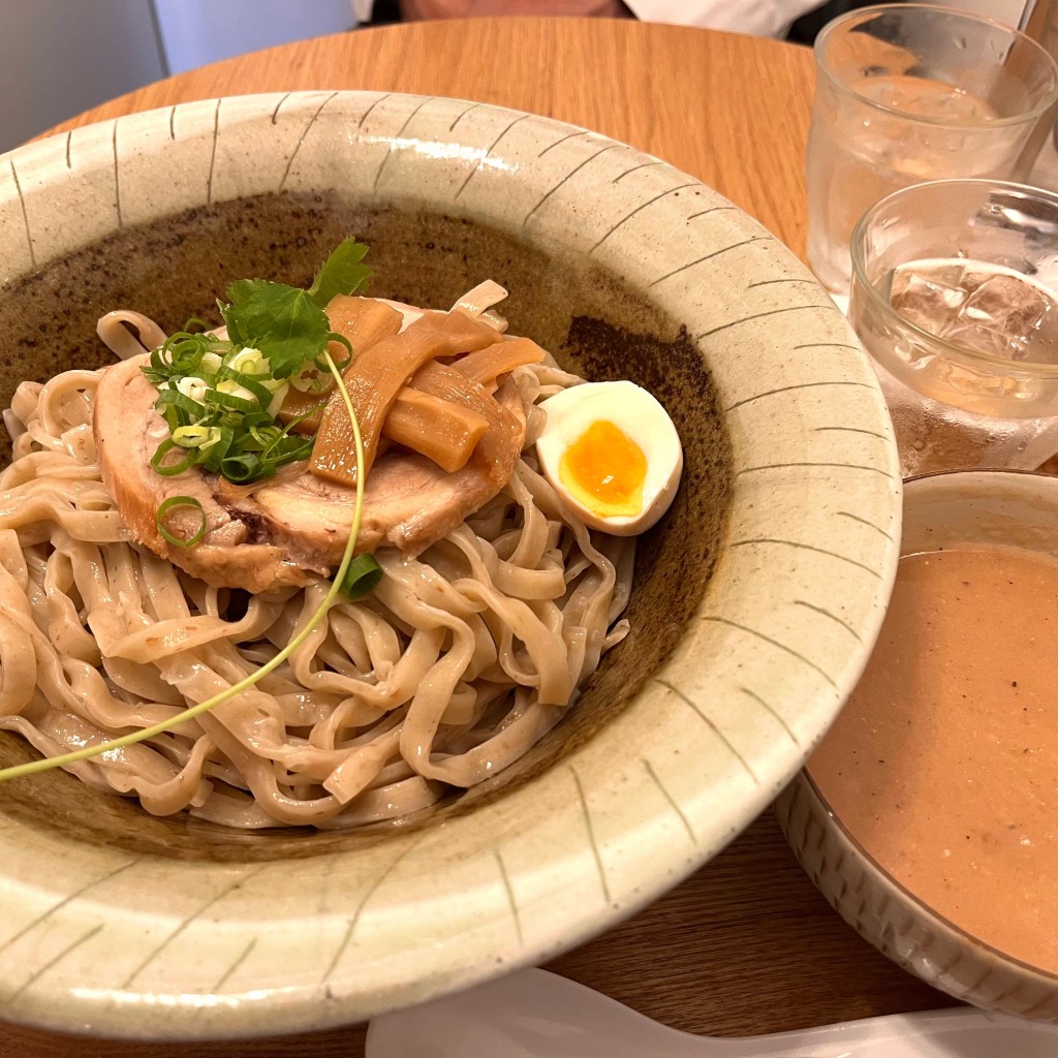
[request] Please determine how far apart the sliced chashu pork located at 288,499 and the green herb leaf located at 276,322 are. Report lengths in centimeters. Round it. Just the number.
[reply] 5
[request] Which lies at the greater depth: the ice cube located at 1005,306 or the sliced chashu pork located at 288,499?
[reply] ice cube
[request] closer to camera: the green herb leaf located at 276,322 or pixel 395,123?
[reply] green herb leaf located at 276,322
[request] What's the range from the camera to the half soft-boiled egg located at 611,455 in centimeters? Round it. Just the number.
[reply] 40
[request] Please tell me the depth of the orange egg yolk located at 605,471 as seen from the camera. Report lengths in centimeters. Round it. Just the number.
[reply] 40
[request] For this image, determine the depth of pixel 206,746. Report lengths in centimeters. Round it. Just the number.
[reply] 37
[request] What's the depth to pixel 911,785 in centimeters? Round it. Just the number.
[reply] 36
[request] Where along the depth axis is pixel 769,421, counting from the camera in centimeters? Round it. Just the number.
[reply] 37
